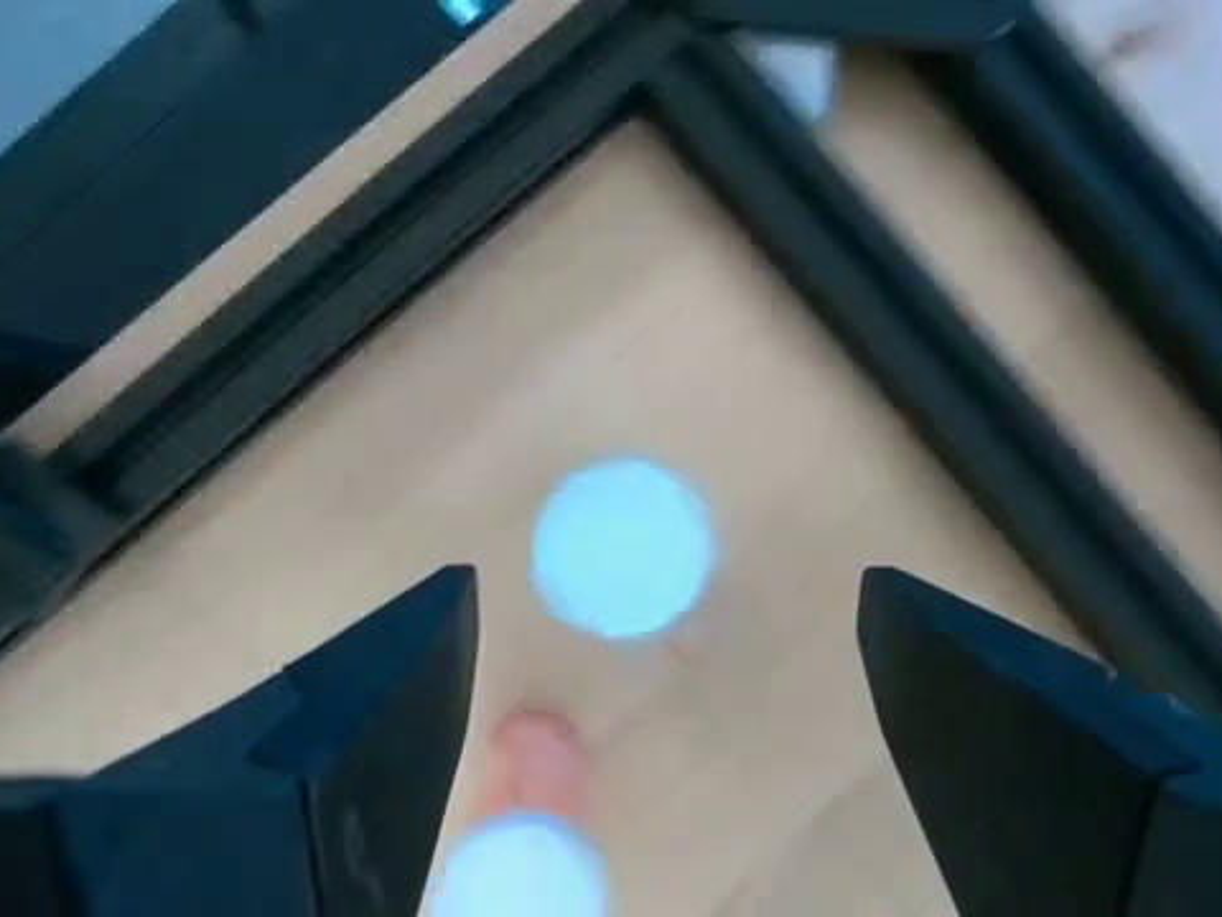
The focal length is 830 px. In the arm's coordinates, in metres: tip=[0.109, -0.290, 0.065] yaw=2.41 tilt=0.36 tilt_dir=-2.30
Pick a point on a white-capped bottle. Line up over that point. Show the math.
White-capped bottle: pixel (622, 541)
Spot straight below the gripper: (680, 584)
Offset right in the image ~ -0.009 m
Offset up in the image ~ 0.007 m
Image right, in the arm's axes = (cos(yaw), sin(yaw)) = (cos(2.41), sin(2.41)) = (-0.744, 0.668)
Image up, in the arm's axes = (-sin(yaw), cos(yaw)) = (-0.668, -0.744)
Move = offset right * image right + offset up * image up = -0.009 * (-0.744, 0.668) + 0.007 * (-0.668, -0.744) = (0.002, -0.011) m
Goal = tip + move = (0.109, -0.290) + (0.002, -0.011) = (0.111, -0.301) m
Length of the move = sqrt(0.002**2 + (-0.011)**2) = 0.011 m
Lined up before the move (within 0.02 m)? 0.011 < 0.02, so yes
